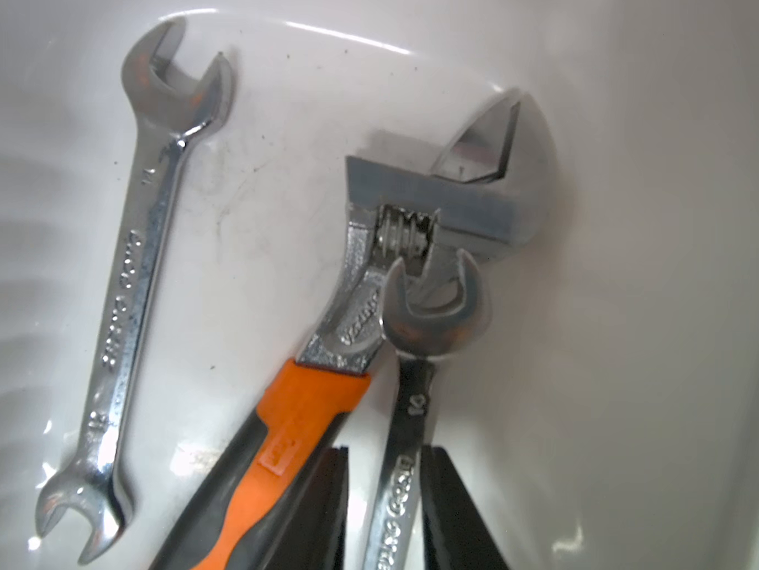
Prompt: I need to line up with the storage box near (335, 36). How far sideways, in m?
Response: left by 0.013m

Prompt: What planar move lines the claw up with the slim wrench near (408, 401), no forward motion, in m?
Response: right by 0.008m; up by 0.005m

Prompt: Looking at this wrist-camera photo, should the end effector go up or down to be pointed right at the storage box near (335, 36)?
Response: up

Prompt: How deep is the slim wrench near (408, 401) relative to the fingertips, in the gripper's pointing direction, in m?
Response: around 0.016m

Prompt: What distance is the storage box near (335, 36) from the camera at, in m?
Response: around 0.105m

